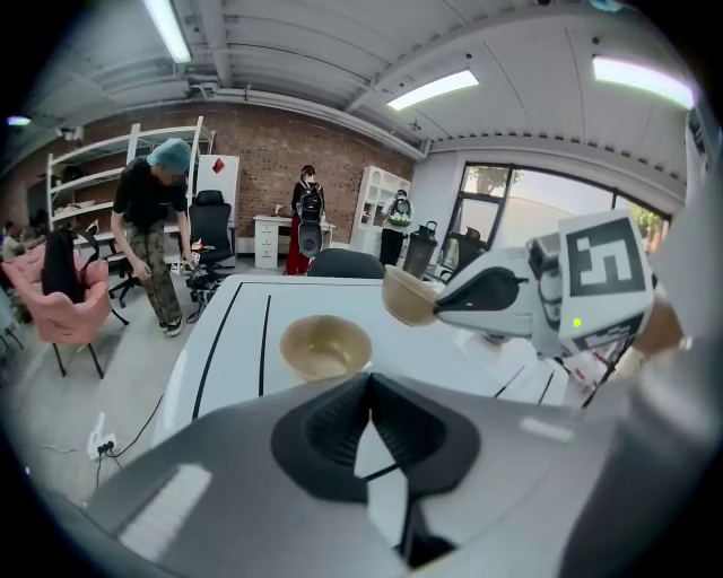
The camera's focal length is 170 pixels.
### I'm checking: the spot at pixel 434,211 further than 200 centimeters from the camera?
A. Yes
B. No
A.

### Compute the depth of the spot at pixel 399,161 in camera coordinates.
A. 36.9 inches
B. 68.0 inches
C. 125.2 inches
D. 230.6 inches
C.

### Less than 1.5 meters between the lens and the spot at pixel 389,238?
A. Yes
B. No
B.

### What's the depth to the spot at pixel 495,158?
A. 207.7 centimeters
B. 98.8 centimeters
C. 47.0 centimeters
A.

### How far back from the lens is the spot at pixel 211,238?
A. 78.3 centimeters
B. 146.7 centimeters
B.

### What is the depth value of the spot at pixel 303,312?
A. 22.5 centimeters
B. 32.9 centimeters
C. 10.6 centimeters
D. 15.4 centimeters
B.

